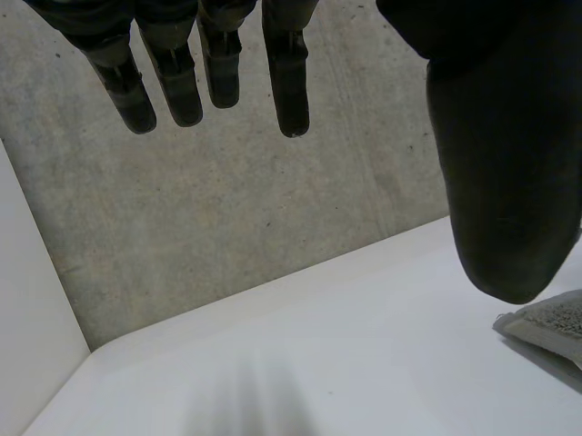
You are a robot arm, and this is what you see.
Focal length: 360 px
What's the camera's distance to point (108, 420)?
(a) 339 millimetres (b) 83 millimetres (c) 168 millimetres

a

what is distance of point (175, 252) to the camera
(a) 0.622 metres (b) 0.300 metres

a

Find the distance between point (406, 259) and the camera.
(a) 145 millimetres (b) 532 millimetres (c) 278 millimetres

b

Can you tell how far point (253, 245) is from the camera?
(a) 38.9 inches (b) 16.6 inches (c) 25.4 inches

c

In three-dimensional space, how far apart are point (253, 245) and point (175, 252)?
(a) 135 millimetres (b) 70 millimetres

a

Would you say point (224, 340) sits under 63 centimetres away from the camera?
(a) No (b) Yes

b

